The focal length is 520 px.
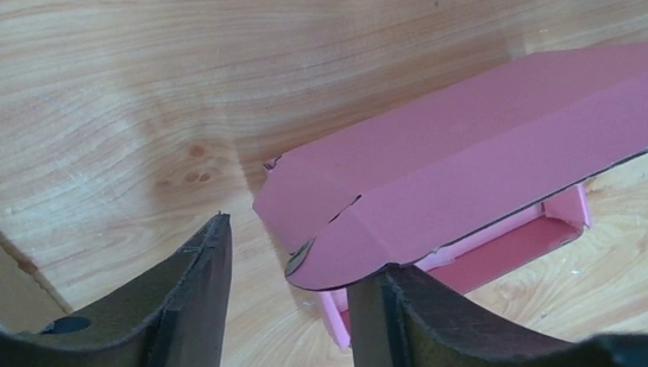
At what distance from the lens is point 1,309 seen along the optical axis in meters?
0.169

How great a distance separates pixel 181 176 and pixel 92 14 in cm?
7.1

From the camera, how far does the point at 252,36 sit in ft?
0.676

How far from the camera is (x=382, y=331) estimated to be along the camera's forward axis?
0.307ft

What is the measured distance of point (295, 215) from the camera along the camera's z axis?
156mm

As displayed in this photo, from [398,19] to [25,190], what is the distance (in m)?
0.168

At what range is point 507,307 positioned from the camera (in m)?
0.267

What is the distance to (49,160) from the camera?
19.0cm

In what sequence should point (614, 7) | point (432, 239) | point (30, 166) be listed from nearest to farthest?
point (432, 239) → point (30, 166) → point (614, 7)

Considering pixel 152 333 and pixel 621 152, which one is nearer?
pixel 152 333

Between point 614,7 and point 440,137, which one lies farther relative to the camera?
point 614,7

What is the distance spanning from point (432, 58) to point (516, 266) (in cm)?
9.9

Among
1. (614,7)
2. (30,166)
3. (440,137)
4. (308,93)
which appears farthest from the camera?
(614,7)

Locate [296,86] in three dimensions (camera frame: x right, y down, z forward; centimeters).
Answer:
(-1.2, -4.1, 21.5)

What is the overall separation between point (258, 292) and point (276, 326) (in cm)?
1.8

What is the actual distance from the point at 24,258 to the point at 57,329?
0.492 feet

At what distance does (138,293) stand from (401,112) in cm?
15.0

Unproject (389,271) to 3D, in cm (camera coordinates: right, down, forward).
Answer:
(1.3, 1.7, 10.4)

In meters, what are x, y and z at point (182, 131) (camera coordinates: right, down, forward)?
(-0.057, -0.021, 0.204)

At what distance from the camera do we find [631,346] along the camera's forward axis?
34 mm

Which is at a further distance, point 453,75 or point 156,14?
point 453,75

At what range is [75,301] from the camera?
203mm

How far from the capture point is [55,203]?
0.194 meters
